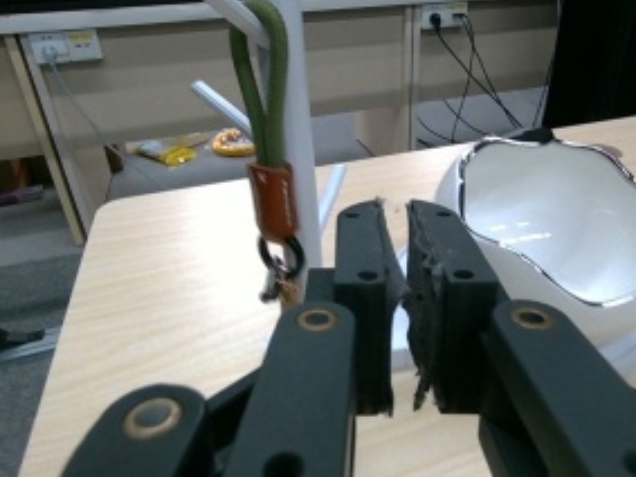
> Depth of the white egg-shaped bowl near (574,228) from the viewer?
33 cm
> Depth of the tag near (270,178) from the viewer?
20 cm
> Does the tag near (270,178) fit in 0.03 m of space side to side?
Yep
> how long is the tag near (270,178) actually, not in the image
3 cm
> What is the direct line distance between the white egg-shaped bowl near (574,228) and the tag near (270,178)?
22 cm
